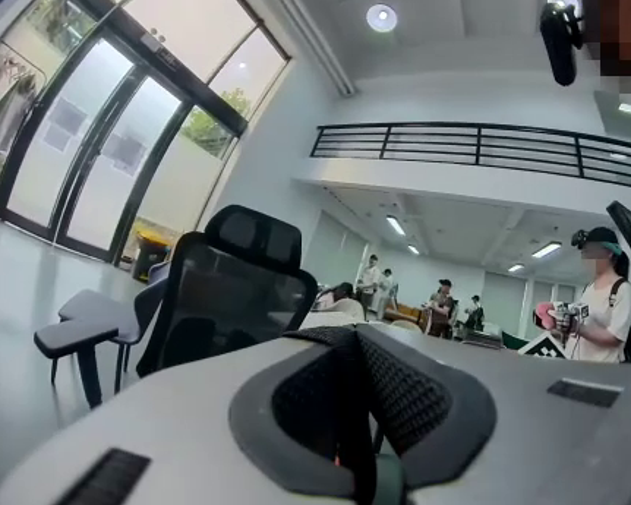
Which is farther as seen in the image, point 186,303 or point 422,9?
point 422,9

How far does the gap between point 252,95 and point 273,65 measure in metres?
0.781

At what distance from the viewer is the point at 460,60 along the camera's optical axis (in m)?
2.429

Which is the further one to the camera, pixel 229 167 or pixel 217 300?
pixel 229 167

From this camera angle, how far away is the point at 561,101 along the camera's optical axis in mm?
1561

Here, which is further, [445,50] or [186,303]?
[445,50]

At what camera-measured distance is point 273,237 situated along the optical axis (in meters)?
0.804

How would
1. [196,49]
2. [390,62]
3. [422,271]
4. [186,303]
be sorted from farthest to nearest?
[422,271]
[390,62]
[196,49]
[186,303]

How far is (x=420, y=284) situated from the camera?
18.802ft

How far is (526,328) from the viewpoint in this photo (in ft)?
15.106

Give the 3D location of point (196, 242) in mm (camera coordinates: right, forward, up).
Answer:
(-410, 757, 24)

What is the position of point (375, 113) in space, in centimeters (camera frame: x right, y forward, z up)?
(103.6, 345.6, 256.4)

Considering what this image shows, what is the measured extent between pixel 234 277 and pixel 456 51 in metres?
4.876

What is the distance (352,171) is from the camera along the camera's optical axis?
3.323m

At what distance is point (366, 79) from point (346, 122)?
3.640 ft

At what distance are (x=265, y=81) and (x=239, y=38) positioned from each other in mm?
857

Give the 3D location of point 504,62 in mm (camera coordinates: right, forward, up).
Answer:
(3092, 1974, 3154)

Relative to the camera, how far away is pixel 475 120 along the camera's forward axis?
7.899 ft

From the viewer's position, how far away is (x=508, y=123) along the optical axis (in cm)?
210.4

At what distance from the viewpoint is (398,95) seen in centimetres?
323.5

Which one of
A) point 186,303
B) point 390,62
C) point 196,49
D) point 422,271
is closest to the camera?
point 186,303

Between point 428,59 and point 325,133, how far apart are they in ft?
8.356

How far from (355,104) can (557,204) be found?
394.0 centimetres
